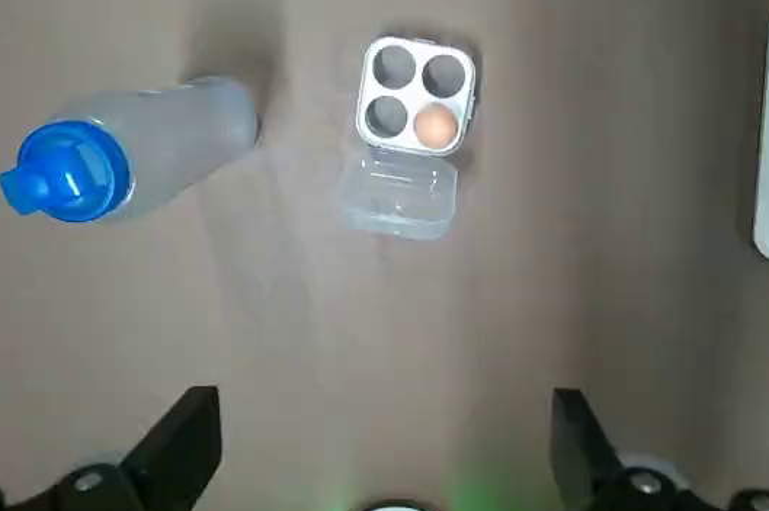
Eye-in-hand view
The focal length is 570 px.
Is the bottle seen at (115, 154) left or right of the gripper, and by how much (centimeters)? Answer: left by 18.5 cm
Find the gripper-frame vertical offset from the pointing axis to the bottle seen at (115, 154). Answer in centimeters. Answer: up by 6.3 cm
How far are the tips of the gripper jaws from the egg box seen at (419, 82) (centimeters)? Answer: ~41.5 cm
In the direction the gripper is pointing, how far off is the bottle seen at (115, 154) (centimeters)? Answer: ~20.1 cm
